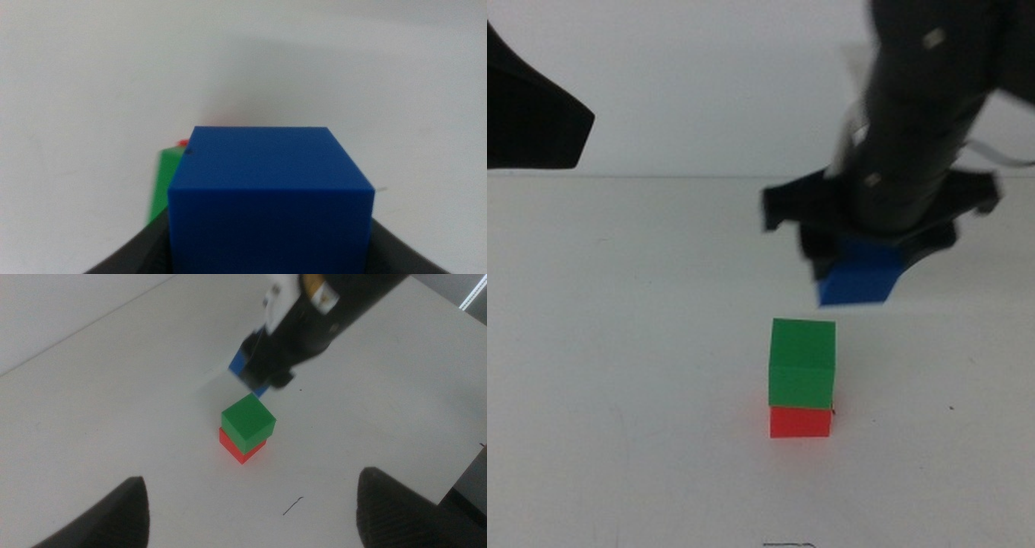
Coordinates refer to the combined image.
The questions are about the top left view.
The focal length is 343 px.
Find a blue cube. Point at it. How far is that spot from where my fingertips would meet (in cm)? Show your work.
Where the fingertips would meet: pixel (259, 231), depth ≈ 11.9 cm
Blue cube: pixel (271, 199), depth ≈ 8.9 cm
Forward = object depth - fingertip depth = 8.9 - 11.9 = -3.0 cm
Right of the fingertips ≈ 0.1 cm
Down from the fingertips ≈ -1.6 cm
Straight-line distance = sqrt(forward^2 + right^2 + down^2) = sqrt((-3.0)^2 + 0.1^2 + (-1.6)^2) = 3.4 cm
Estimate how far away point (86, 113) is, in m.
0.292
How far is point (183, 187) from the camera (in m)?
0.089
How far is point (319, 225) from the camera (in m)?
0.090
